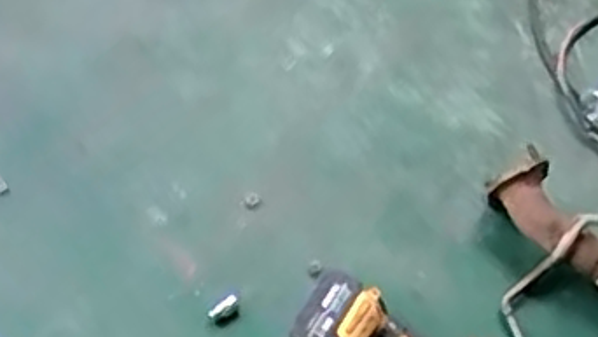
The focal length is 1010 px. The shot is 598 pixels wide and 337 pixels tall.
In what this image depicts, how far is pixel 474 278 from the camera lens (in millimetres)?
1381

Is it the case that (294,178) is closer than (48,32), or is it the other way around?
(294,178)

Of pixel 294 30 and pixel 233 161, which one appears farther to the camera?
pixel 294 30

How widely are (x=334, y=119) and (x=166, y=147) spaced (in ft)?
0.836

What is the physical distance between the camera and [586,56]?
5.521ft

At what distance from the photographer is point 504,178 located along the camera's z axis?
140.8 centimetres

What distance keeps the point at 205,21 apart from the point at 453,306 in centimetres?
64.0

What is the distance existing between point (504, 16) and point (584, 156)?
317 mm

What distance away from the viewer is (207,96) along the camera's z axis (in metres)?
1.577

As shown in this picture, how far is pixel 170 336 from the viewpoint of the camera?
133.8cm

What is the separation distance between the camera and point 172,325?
52.89 inches

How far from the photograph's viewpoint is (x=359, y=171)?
1457 mm

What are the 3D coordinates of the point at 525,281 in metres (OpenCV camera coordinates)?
(0.301, 0.151, 1.339)

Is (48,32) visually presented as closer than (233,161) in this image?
No

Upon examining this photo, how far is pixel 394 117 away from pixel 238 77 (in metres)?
0.254

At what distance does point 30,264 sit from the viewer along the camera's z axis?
139.4 cm

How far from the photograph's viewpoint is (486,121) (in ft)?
4.919

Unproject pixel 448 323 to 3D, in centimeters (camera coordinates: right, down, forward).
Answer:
(19.6, 20.4, 132.5)

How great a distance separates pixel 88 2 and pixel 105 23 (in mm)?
56

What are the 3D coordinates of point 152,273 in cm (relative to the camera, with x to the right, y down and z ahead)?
(-19.8, 14.2, 137.9)

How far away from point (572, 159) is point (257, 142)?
1.577ft
